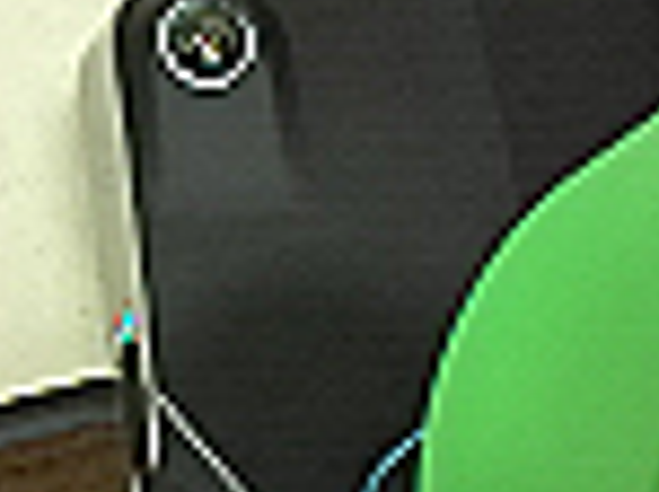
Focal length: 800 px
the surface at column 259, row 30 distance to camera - 462 millimeters
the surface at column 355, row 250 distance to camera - 443 millimeters
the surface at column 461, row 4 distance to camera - 496 millimeters
